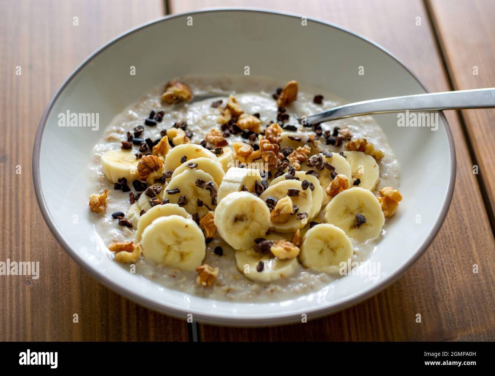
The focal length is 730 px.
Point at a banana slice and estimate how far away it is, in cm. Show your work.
Position in the image: (174, 242)
Edges: (142, 234), (205, 252)
Apparent size = sqrt((205 - 142)^2 + (252 - 234)^2) = 66 px
True size ≈ 3.0 cm
Distance = focal length * true size / apparent size = 730 * 3.0 / 66 = 33.2 cm
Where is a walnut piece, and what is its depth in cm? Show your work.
Position in the image: (364, 148)
Edges: (347, 143), (384, 155)
Apparent size = sqrt((384 - 347)^2 + (155 - 143)^2) = 39 px
True size ≈ 2.1 cm
Distance = focal length * true size / apparent size = 730 * 2.1 / 39 = 39.3 cm
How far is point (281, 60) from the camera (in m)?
0.428
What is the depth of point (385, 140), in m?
0.395
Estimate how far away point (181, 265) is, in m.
0.334
